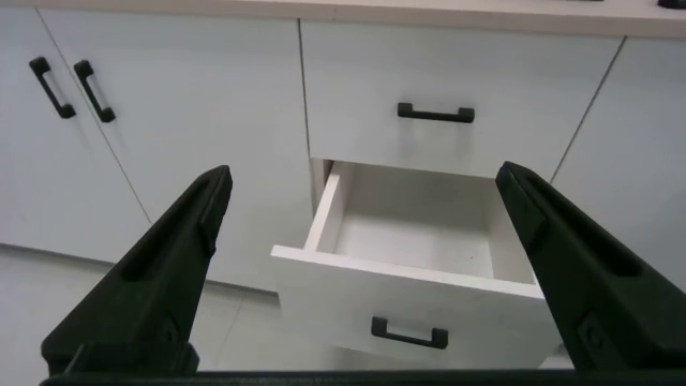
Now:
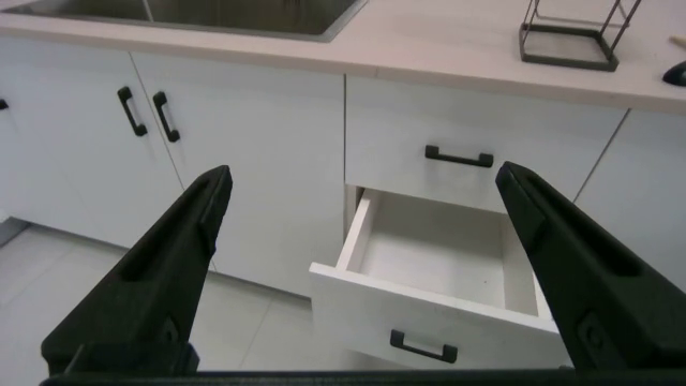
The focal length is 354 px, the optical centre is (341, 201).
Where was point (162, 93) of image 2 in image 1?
[85, 62]
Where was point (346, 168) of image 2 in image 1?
[310, 139]
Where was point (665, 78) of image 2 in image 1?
[660, 3]
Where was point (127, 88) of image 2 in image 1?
[42, 59]
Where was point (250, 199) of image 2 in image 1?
hidden
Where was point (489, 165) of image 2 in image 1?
[469, 121]
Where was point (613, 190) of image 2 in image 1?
[606, 139]
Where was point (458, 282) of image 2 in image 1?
[442, 260]
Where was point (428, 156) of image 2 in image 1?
[401, 114]
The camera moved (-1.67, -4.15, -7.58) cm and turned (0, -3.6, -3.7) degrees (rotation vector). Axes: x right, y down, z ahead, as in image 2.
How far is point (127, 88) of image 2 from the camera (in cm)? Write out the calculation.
Match in image 1: (42, 59)
Lens distortion: small
With the camera's turn undone = (42, 59) rotated by (0, 3.6, 3.7) degrees = (87, 48)
Shift in x = 87 - 127 = -40 px
Pixels from centre = 87 - 341 = -254 px
Depth = (focal length * move right - pixels from centre * move ahead) / shift = (354 * (-1.67) - (-254) * (-7.58)) / (-40) = (-591.18 - 1925.32) / (-40) = -2516.5 / (-40) = 62.9 cm
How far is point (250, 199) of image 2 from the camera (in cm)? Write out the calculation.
Match in image 1: hidden, so can't triangulate
Estimated depth: about 74.9 cm
